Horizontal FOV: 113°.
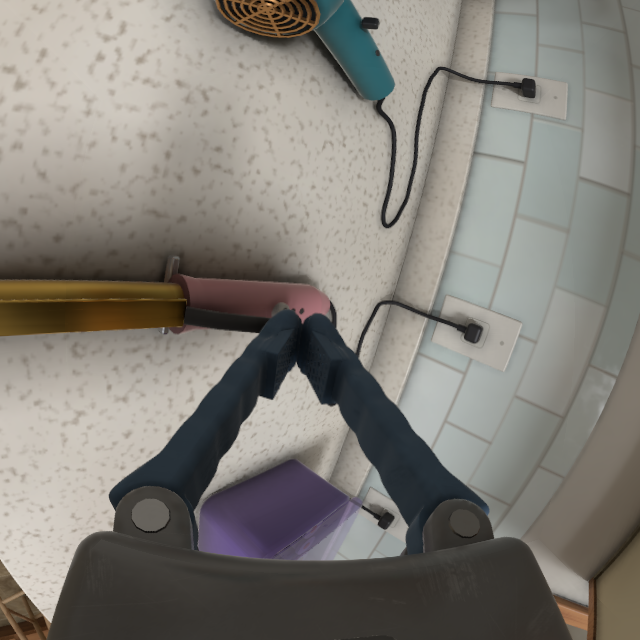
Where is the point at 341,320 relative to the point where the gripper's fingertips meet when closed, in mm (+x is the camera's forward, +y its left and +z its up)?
(198, -36, 9)

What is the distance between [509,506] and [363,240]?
421 mm

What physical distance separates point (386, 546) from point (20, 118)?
693 millimetres

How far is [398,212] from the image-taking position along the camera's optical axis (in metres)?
0.386

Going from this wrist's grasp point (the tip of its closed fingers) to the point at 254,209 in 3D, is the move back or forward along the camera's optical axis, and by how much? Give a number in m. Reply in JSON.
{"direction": "forward", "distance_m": 0.049}

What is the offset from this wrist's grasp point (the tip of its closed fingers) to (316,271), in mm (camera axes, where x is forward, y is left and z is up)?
(131, -8, 56)

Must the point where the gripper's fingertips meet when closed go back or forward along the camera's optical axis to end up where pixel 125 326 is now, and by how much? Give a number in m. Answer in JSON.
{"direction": "back", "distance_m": 0.035}

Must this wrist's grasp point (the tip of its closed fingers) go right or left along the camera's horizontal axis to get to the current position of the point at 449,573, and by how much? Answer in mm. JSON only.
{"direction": "right", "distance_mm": 36}

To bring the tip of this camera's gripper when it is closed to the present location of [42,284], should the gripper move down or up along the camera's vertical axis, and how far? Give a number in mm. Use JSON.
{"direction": "up", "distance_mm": 26}

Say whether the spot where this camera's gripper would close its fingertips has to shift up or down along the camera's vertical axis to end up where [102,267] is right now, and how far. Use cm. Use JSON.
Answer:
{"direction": "up", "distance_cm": 3.9}

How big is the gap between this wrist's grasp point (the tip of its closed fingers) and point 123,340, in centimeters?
11.3

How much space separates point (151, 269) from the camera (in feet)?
0.591

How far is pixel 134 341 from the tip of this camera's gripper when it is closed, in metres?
0.109

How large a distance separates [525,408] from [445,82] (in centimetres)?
48.5

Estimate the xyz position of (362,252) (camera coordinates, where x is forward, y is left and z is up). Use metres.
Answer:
(0.358, -0.048, 0.076)

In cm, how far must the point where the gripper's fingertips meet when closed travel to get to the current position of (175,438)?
10.2

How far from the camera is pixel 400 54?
277 millimetres

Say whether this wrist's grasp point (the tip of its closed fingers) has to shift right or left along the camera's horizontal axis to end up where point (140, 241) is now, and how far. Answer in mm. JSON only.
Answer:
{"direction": "left", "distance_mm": 95}

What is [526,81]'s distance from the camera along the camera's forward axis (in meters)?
0.292

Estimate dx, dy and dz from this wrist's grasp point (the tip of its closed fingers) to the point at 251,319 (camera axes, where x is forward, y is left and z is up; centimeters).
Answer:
(0.2, 2.7, 1.0)
